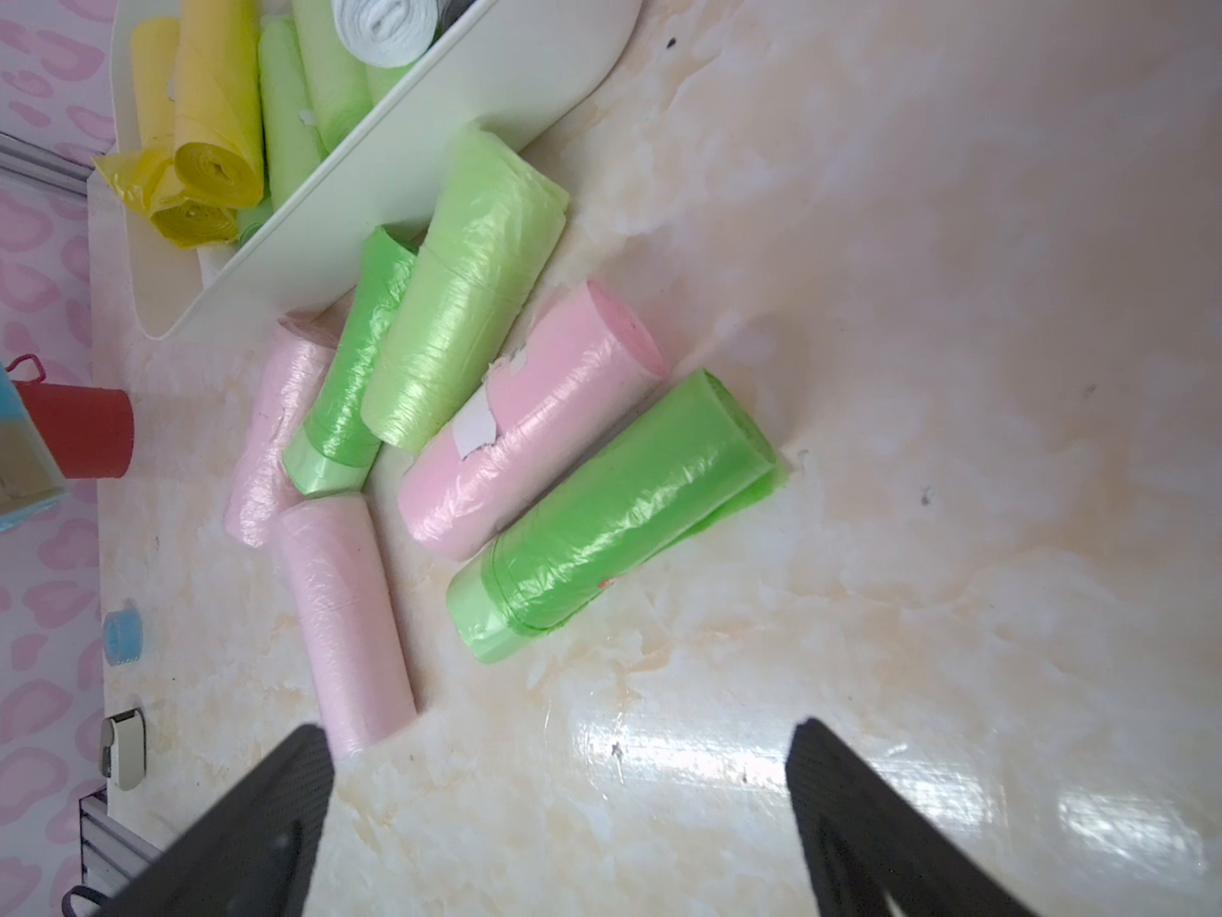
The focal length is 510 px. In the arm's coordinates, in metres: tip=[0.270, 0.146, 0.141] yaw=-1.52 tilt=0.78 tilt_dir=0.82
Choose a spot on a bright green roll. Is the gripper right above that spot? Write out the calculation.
Bright green roll: at (329, 456)
Spot straight below the gripper: (740, 618)
Gap right in the image ≈ -0.216 m
Gap up in the image ≈ 0.064 m
Image right, in the arm's axes = (cos(yaw), sin(yaw)) = (cos(-1.52), sin(-1.52)) = (0.051, -0.999)
Image up, in the arm's axes = (-sin(yaw), cos(yaw)) = (0.999, 0.051)
Move = gap right × image right + gap up × image up = -0.216 × (0.051, -0.999) + 0.064 × (0.999, 0.051) = (0.053, 0.219) m
New position = tip + move = (0.270, 0.146) + (0.053, 0.219) = (0.323, 0.365) m
Length of the move = √(0.053² + 0.219²) = 0.225 m
Lined up (within 0.02 m)? 0.225 ≥ 0.02, so no
